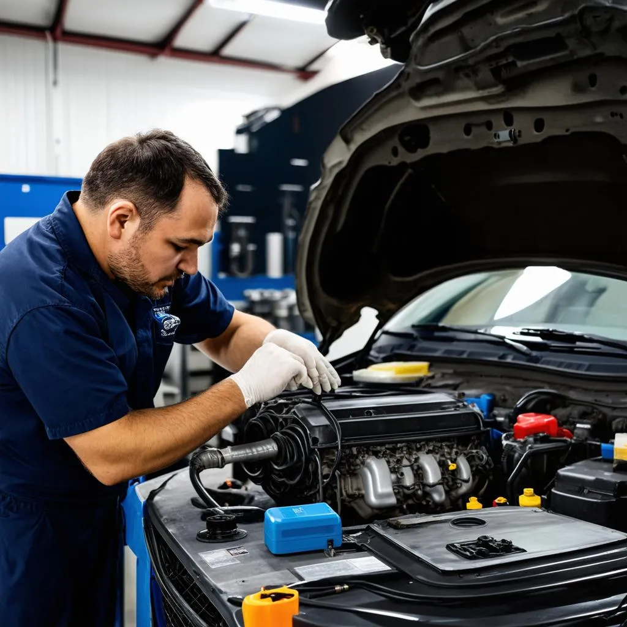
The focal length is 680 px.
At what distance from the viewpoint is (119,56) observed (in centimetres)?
657

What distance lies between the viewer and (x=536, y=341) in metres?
1.97

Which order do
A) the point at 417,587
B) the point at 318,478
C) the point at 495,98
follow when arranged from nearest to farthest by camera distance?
the point at 417,587, the point at 318,478, the point at 495,98

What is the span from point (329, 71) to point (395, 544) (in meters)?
6.83

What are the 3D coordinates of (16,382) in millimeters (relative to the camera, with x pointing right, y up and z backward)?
(-639, -148, -1455)

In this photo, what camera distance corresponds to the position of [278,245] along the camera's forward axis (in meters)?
5.71

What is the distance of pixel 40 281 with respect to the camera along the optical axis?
4.49 ft

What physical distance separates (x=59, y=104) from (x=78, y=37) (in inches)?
25.5

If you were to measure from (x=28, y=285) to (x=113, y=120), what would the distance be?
18.7 feet

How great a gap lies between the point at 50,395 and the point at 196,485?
35cm

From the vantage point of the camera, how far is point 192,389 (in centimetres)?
523

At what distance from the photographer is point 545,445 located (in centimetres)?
148

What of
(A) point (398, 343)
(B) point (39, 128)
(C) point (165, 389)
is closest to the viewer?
(A) point (398, 343)

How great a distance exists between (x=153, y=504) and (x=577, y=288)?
53.4 inches

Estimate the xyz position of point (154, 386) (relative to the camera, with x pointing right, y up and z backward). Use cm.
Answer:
(-40, -18, -169)

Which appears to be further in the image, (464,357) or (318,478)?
(464,357)

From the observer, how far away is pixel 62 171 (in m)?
6.38

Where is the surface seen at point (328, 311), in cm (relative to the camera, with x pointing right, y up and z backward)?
(5, 1, -242)

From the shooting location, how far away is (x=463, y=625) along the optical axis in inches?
35.8

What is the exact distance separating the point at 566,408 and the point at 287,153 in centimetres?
456

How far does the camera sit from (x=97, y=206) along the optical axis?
4.87 feet

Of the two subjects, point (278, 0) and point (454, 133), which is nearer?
point (454, 133)
